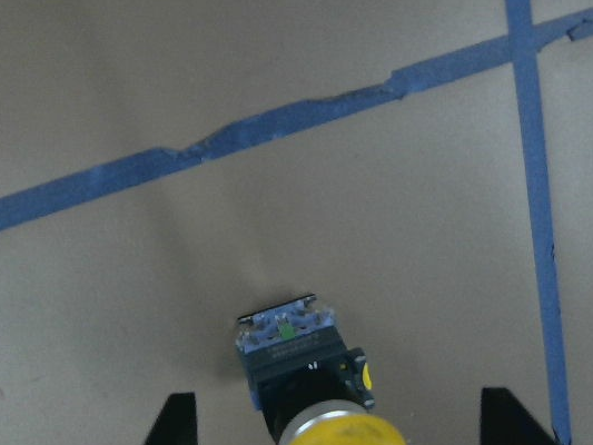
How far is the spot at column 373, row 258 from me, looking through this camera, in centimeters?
20.4 centimeters

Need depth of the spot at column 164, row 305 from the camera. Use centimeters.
19.1 centimeters

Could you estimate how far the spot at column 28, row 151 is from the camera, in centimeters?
16.4 centimeters

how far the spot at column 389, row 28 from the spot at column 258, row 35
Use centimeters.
4.5 centimeters

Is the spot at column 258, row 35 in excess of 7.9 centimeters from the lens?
yes

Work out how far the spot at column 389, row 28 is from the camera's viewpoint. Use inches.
7.0 inches

